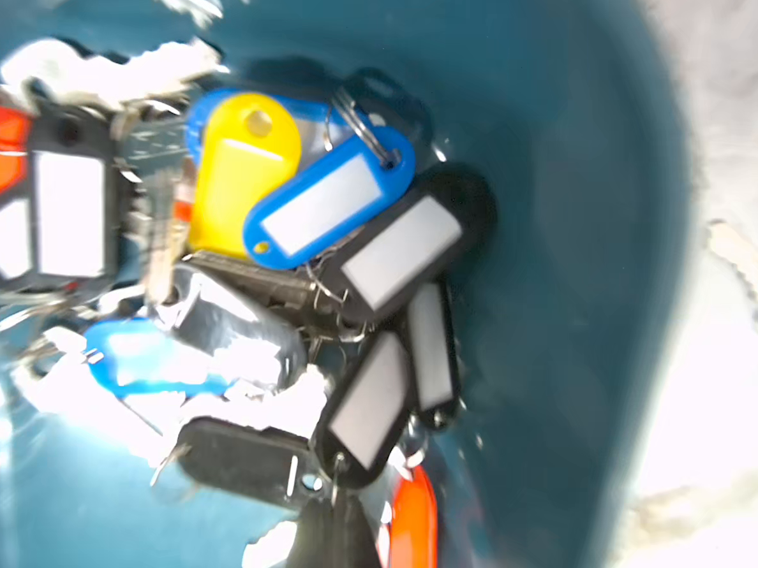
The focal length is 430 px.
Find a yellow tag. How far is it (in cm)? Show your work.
Pixel: (251, 139)
Edges: (232, 255), (261, 94)
Apparent size = √((261 − 232)² + (255 − 94)²) = 164 px
Physical size ≈ 3.9 cm
Distance from the camera = focal length × physical size ÷ apparent size = 430 × 3.9 ÷ 164 = 10.2 cm
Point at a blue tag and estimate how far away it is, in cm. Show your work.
Pixel: (345, 189)
Edges: (249, 255), (411, 144)
Apparent size = √((411 − 249)² + (255 − 144)²) = 196 px
Physical size ≈ 4.9 cm
Distance from the camera = focal length × physical size ÷ apparent size = 430 × 4.9 ÷ 196 = 10.8 cm
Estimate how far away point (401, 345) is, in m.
0.118
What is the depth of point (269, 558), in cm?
14.7
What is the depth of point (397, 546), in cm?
13.0
